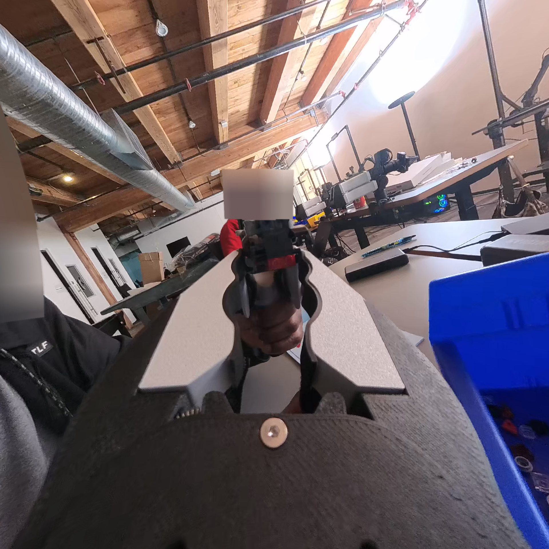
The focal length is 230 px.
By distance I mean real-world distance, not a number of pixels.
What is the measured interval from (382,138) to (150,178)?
435.7 cm

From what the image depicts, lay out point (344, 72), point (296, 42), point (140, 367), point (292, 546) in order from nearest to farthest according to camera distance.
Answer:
1. point (292, 546)
2. point (140, 367)
3. point (296, 42)
4. point (344, 72)

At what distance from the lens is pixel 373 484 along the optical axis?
44 millimetres

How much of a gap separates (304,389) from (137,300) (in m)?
1.941

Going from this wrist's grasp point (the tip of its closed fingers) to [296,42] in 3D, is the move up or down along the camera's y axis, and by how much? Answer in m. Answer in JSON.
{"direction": "up", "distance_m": 2.941}

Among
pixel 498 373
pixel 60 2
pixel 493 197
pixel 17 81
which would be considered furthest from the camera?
pixel 493 197

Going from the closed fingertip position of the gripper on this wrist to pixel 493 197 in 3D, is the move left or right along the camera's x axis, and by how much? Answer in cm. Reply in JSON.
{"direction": "right", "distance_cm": 315.5}

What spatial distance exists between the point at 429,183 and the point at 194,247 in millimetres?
1575

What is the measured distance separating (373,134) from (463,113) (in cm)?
163.7

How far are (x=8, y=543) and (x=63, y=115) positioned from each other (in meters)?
2.779

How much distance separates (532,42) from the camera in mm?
2402

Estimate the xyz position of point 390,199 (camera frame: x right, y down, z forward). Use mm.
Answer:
(633, -409, 1260)

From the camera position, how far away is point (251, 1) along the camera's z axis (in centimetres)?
273.7

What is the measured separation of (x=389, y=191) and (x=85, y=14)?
283.2cm

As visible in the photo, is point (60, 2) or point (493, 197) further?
point (493, 197)

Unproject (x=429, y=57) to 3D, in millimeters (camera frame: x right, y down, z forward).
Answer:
(2210, -3084, 3275)

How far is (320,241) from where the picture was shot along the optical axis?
4.865ft

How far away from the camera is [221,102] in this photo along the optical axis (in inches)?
153.74

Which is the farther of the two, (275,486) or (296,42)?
(296,42)

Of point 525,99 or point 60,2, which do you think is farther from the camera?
point 525,99

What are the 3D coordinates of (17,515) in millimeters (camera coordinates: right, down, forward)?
(-233, 218, 209)

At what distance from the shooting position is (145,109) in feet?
10.884

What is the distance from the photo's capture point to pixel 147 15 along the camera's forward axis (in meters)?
2.396

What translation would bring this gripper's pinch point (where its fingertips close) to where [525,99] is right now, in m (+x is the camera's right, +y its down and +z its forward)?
(2.401, -1.651, 2.045)

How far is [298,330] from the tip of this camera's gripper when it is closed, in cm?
14.2

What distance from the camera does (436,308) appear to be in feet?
0.625

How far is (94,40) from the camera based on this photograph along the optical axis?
210.6 cm
